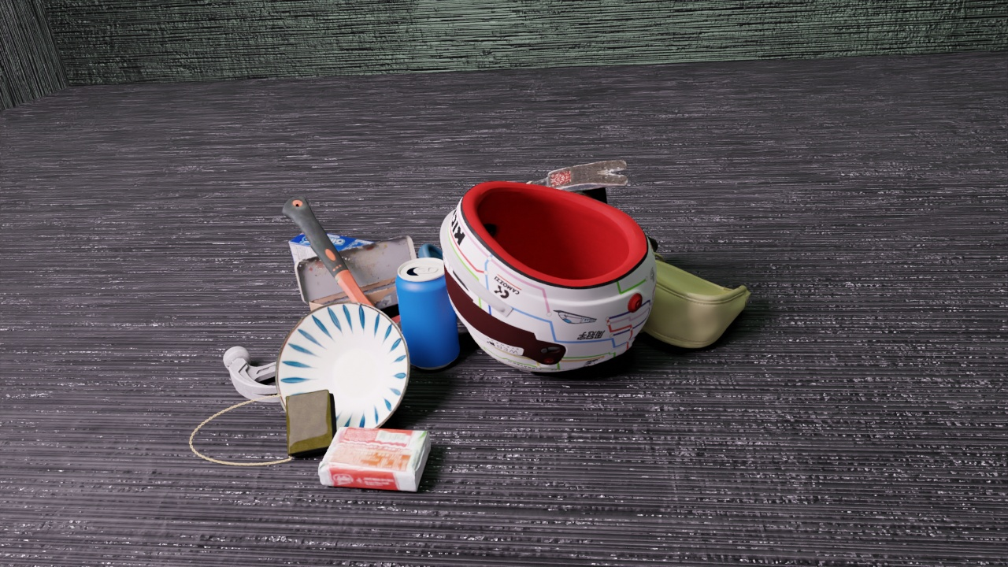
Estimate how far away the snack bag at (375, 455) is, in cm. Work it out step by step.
Edges: (323, 456), (426, 463)
Physical size ≈ 12.0 cm
Size in the image = √((426 - 323)² + (463 - 456)²) = 103 px
Focal length ≈ 720 px
Distance = focal length × physical size / size in the image = 720 × 12.0 / 103 = 83.9 cm
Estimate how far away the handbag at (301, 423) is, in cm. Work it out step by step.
Edges: (187, 442), (335, 421)
Physical size ≈ 18.3 cm
Size in the image = √((335 - 187)² + (442 - 421)²) = 149 px
Distance = focal length × physical size / size in the image = 720 × 18.3 / 149 = 88.4 cm
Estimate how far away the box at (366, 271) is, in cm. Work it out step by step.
Edges: (297, 284), (416, 254)
Physical size ≈ 19.8 cm
Size in the image = √((416 - 297)² + (284 - 254)²) = 123 px
Distance = focal length × physical size / size in the image = 720 × 19.8 / 123 = 115.9 cm
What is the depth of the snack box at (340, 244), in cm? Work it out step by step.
Edges: (293, 263), (372, 241)
Physical size ≈ 14.9 cm
Size in the image = √((372 - 293)² + (263 - 241)²) = 82 px
Distance = focal length × physical size / size in the image = 720 × 14.9 / 82 = 130.8 cm
